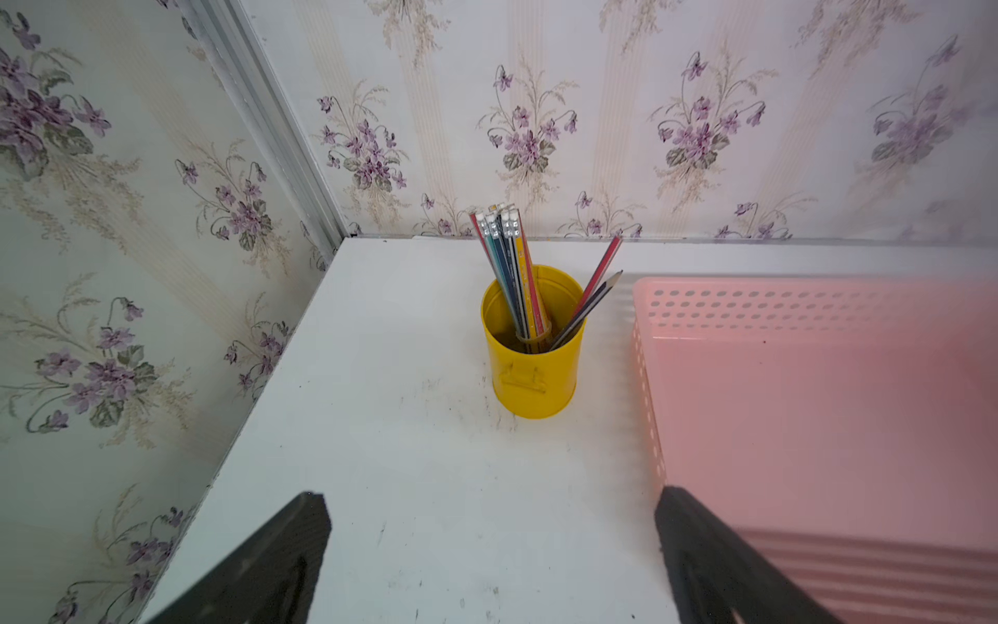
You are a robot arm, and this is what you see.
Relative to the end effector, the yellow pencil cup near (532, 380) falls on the right.
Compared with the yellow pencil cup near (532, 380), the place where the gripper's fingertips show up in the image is lower.
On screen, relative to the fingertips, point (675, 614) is lower.
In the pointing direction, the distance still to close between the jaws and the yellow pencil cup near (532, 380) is 167 millimetres.
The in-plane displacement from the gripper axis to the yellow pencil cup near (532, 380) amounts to 32 millimetres to the right and 90 millimetres down.
